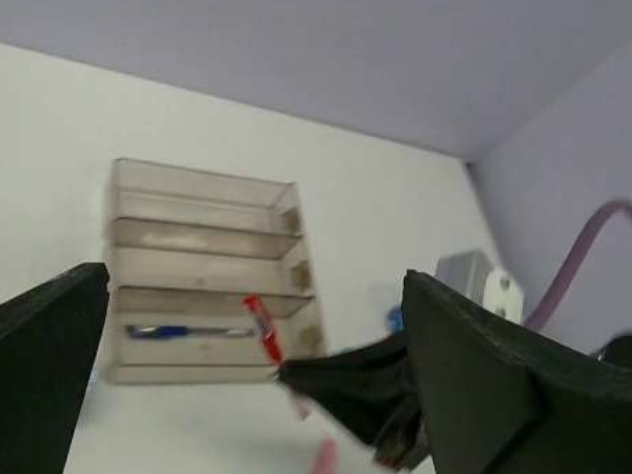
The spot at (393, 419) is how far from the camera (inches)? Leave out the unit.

12.9

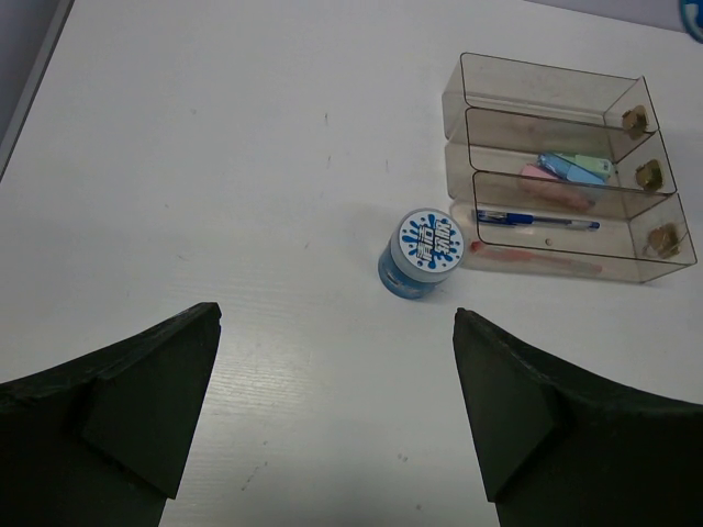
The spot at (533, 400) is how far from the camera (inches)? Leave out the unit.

3.3

